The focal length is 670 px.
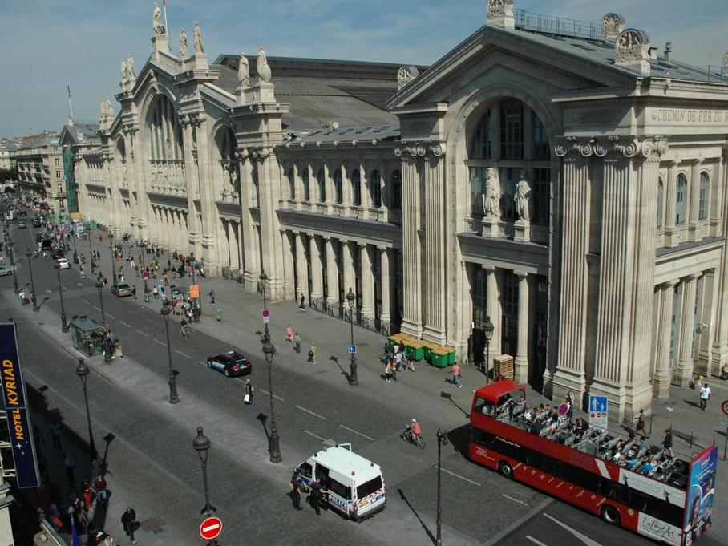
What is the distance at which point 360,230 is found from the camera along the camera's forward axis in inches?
1919

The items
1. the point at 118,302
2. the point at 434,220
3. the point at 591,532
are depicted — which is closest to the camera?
the point at 591,532

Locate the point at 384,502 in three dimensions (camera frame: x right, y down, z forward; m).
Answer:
(0.77, 8.57, 24.91)

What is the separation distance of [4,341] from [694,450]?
88.0ft

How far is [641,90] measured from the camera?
28.3m

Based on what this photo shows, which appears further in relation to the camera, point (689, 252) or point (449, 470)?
point (689, 252)

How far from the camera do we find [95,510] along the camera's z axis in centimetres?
2606

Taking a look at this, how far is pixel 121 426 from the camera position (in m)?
33.6

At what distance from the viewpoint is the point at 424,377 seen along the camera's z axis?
38.7 metres

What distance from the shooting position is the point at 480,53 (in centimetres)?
3590

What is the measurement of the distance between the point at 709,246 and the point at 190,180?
175 ft

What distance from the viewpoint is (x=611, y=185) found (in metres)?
30.1

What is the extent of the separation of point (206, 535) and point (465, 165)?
26629 mm

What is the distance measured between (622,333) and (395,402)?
11.9 meters

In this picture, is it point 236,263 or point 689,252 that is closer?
point 689,252

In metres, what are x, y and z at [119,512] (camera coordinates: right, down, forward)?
(-9.36, 9.20, 25.80)

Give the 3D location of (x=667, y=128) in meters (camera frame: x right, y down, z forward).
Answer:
(13.87, -6.60, 30.19)

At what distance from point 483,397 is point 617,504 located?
22.5 feet

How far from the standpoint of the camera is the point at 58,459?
30.4 m

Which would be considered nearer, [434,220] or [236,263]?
[434,220]

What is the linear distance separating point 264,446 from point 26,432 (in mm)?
11522

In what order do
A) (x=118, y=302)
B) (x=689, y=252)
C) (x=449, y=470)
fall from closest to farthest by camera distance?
(x=449, y=470) → (x=689, y=252) → (x=118, y=302)

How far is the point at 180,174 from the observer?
257ft
